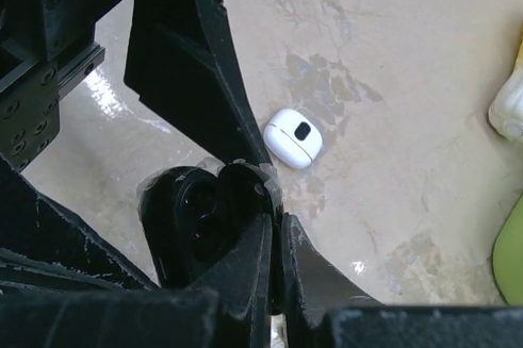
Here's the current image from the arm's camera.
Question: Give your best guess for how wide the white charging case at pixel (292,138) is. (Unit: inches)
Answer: 2.0 inches

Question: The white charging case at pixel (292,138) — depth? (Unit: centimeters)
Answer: 37.3 centimeters

